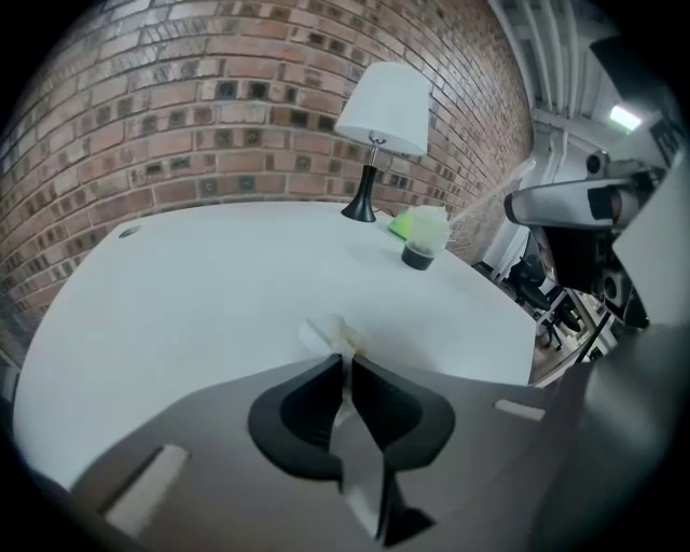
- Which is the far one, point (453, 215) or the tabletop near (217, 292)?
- point (453, 215)
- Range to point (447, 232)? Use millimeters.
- 222 millimeters
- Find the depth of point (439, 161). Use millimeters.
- 617 millimeters
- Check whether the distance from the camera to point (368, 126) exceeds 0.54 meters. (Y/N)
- N
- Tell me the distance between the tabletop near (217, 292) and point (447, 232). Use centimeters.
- 31.3 centimeters
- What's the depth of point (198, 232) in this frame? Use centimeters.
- 22.4 centimeters
